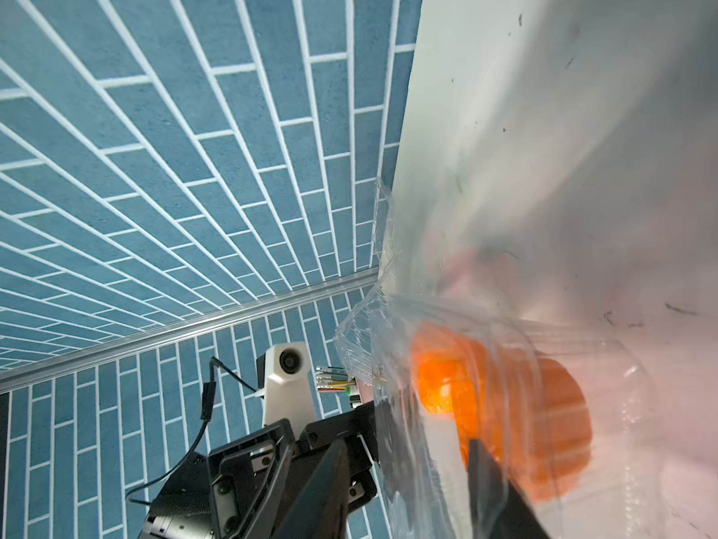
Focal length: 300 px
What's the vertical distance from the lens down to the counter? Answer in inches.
4.6
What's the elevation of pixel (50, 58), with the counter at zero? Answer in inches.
10.4
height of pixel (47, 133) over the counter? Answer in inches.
12.3
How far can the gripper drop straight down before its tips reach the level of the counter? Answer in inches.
4.3
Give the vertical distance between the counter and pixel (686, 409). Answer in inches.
0.0
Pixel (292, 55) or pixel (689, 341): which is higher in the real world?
pixel (292, 55)
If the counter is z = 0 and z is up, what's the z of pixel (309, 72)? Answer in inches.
3.5
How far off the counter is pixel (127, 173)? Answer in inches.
11.4
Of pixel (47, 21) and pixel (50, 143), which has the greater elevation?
pixel (50, 143)
